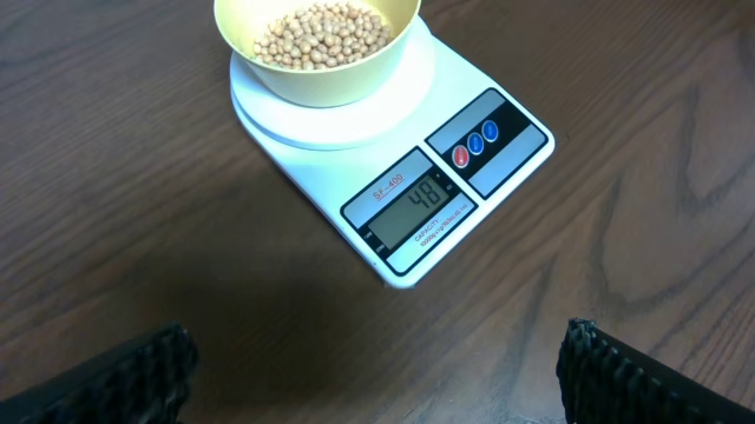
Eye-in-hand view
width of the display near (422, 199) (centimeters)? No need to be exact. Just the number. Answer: 2
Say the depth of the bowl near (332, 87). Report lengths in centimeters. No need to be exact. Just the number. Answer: 21
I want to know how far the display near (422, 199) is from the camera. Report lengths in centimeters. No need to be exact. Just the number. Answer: 24
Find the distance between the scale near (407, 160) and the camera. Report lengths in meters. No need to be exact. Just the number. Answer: 0.24
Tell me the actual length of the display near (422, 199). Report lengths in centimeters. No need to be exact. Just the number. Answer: 5
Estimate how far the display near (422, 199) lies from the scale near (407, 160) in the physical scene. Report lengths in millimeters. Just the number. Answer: 28
